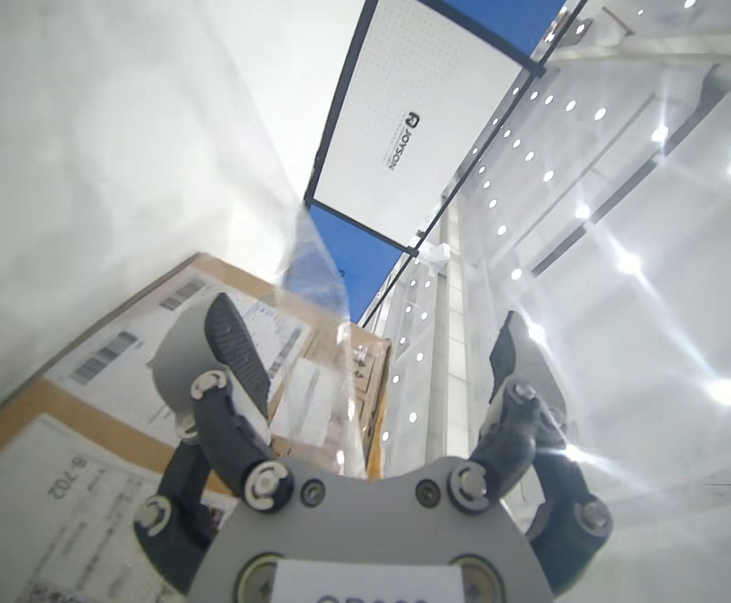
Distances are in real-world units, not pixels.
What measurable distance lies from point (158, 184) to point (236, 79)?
0.08m

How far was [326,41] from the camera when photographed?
0.22 meters

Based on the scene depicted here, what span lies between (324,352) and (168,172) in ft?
0.45

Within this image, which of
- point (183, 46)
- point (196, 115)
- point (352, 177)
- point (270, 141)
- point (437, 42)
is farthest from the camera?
point (352, 177)

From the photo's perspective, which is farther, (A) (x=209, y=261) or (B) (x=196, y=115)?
(A) (x=209, y=261)

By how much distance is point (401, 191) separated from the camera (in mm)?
2151

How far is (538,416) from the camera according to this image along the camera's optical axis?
76mm

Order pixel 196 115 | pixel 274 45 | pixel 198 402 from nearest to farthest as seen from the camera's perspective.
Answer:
pixel 198 402 < pixel 196 115 < pixel 274 45

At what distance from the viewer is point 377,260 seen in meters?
2.58

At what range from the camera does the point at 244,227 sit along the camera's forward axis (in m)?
0.26

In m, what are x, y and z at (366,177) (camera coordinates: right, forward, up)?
(-0.053, 2.143, 0.977)

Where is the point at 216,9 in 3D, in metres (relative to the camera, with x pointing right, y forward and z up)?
(-0.072, 0.114, 0.134)

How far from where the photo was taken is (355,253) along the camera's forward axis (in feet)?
8.53

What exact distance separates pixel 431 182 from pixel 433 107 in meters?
0.49

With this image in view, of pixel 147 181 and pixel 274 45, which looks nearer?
pixel 147 181

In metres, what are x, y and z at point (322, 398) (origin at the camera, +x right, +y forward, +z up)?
(-0.030, 0.165, -0.059)

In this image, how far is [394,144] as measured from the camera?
1.95m

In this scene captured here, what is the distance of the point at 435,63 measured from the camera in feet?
5.27

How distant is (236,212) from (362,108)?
206.2 cm

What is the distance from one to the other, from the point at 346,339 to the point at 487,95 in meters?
2.09

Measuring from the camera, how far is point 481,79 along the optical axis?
5.268ft

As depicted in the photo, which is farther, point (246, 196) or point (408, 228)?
point (408, 228)

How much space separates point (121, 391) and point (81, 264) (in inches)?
2.41
